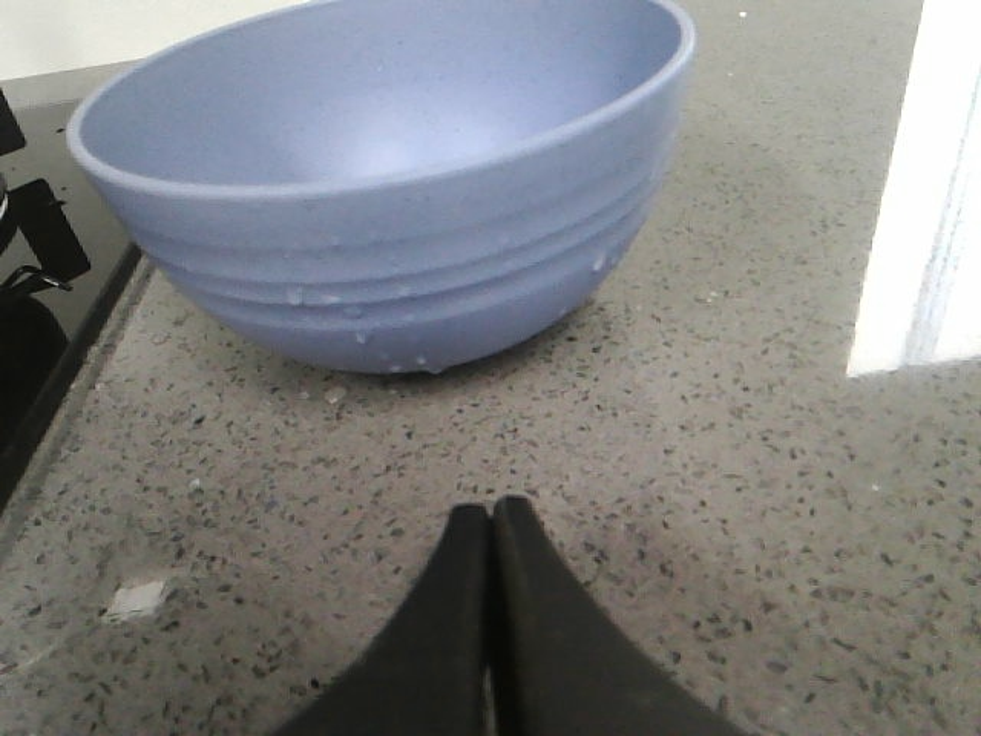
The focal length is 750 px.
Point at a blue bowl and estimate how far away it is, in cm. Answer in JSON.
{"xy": [387, 184], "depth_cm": 12.9}
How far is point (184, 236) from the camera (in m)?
0.145
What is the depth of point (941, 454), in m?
0.163
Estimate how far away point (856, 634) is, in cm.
13.3
